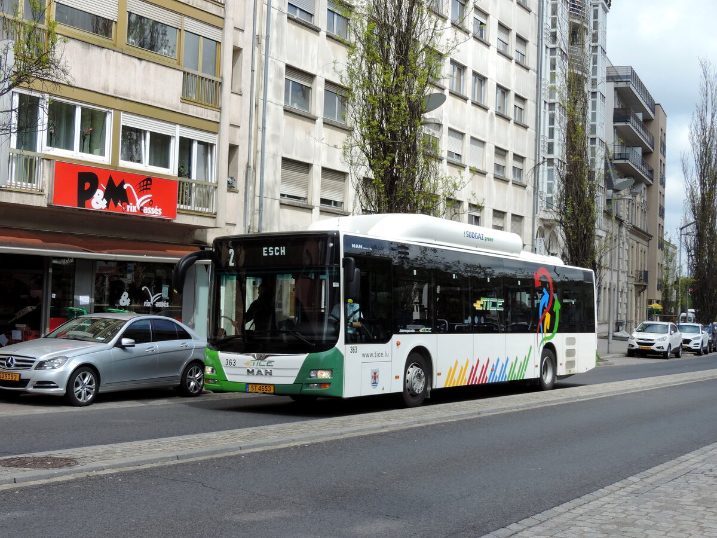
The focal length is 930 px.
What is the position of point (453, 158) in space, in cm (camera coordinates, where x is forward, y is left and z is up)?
(4091, -421, 487)

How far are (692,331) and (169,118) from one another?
1373 inches

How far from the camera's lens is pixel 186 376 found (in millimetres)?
17125

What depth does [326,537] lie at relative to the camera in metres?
6.27

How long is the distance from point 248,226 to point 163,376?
12.2 metres

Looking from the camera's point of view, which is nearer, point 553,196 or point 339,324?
point 339,324

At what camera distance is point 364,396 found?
1577 centimetres

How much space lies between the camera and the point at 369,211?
24406mm

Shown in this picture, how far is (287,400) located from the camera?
16859mm

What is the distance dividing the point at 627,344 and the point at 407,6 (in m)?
40.5

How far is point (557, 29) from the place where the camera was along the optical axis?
152 feet

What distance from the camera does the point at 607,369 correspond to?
104 ft

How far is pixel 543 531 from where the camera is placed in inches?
259

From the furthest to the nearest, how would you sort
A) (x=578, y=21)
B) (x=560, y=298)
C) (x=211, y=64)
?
1. (x=578, y=21)
2. (x=211, y=64)
3. (x=560, y=298)

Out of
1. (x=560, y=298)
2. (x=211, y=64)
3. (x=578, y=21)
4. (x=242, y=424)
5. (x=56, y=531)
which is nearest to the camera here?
(x=56, y=531)

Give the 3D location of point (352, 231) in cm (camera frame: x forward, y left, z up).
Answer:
(1538, 9, 63)

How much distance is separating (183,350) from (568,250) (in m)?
25.0

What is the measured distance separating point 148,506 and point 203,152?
20.0 meters

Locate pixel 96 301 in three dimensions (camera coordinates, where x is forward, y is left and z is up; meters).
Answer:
(23.83, 6.75, -0.84)

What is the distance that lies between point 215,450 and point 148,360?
6907 millimetres

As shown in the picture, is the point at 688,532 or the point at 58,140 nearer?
the point at 688,532

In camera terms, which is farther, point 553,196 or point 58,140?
point 553,196

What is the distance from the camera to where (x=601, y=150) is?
146 ft
